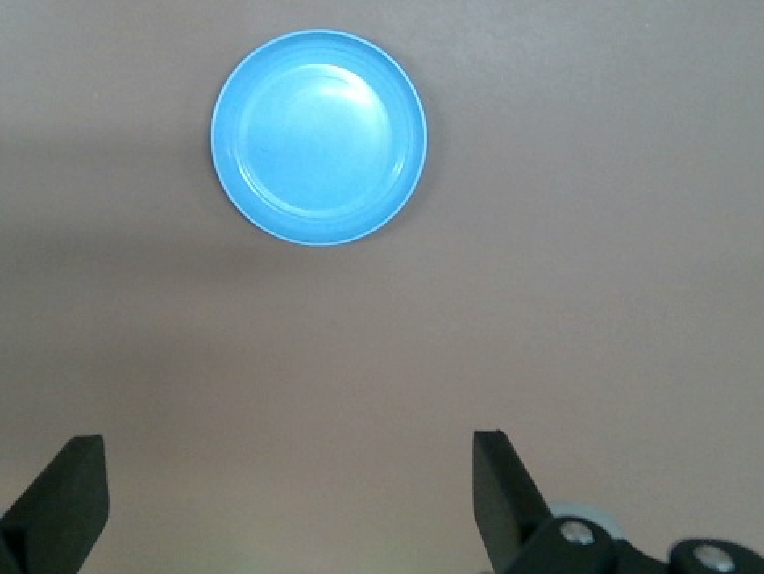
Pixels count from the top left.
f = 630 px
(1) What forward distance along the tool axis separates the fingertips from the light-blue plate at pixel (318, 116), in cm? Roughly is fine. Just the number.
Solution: 43
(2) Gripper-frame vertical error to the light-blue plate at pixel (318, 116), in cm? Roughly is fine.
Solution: 10 up
